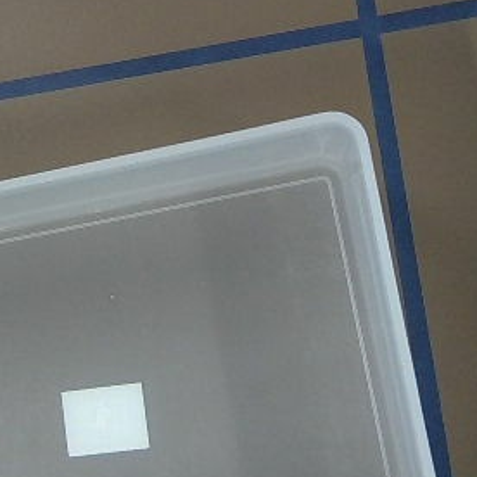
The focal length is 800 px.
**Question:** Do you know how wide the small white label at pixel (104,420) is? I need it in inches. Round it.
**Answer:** 2

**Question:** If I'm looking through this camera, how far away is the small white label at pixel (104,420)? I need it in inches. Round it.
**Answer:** 17

